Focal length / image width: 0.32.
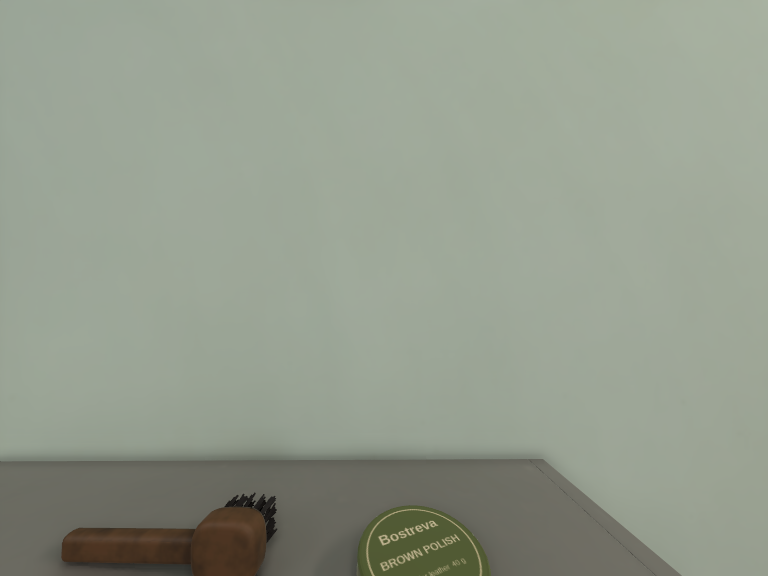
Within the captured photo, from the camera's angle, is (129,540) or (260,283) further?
(260,283)

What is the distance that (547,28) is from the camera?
346mm

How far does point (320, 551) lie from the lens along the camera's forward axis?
179 millimetres

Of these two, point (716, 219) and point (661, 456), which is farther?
point (716, 219)

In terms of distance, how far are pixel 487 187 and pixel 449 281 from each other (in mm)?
123

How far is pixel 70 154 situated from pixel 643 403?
69.9 centimetres

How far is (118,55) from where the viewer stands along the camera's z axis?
298 mm

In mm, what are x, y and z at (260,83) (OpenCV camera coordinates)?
(-141, -233, 310)

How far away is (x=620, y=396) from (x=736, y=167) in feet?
1.119

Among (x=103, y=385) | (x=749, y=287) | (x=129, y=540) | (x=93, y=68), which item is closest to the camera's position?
(x=129, y=540)

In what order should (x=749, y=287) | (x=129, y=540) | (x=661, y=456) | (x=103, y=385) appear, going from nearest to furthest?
(x=129, y=540) < (x=103, y=385) < (x=661, y=456) < (x=749, y=287)

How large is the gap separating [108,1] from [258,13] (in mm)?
161

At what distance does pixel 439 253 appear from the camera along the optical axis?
0.314 metres

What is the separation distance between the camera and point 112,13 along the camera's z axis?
30.1cm

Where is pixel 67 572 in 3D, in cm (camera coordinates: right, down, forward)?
(-18.5, 16.6, 15.9)

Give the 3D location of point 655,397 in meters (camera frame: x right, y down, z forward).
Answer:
(0.325, 0.131, 0.324)

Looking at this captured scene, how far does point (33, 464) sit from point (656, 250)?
709 millimetres

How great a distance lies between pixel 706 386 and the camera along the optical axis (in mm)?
331

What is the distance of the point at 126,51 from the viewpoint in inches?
11.78

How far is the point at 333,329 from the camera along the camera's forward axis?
29.8cm

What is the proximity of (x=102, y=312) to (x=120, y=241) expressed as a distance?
2.97 inches

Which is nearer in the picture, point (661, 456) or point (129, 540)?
point (129, 540)

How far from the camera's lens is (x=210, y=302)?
28.9 cm
